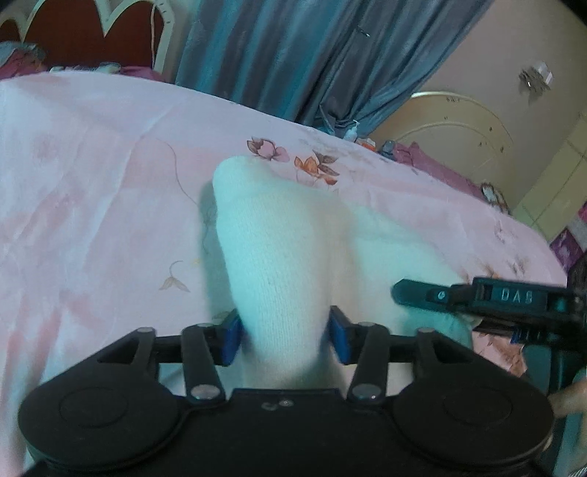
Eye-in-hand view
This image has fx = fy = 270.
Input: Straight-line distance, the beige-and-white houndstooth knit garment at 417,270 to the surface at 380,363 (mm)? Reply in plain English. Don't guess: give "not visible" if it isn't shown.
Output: not visible
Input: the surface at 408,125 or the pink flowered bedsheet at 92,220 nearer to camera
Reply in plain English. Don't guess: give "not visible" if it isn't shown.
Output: The pink flowered bedsheet at 92,220, I think.
